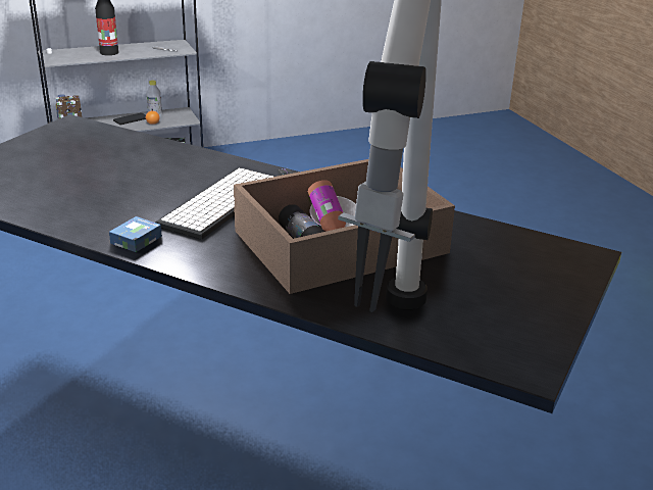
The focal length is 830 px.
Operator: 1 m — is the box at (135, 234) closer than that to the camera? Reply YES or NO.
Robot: NO.
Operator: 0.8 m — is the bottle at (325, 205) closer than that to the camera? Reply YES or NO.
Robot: NO.
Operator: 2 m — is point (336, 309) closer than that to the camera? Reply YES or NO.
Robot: YES.
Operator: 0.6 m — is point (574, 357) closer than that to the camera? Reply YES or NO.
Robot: NO.
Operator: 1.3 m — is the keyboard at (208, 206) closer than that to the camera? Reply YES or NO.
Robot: NO.
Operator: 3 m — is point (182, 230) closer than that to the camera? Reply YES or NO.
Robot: YES.
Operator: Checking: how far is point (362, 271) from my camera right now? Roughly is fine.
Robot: 1.1 m.
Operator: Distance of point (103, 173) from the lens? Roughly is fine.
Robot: 2.2 m.
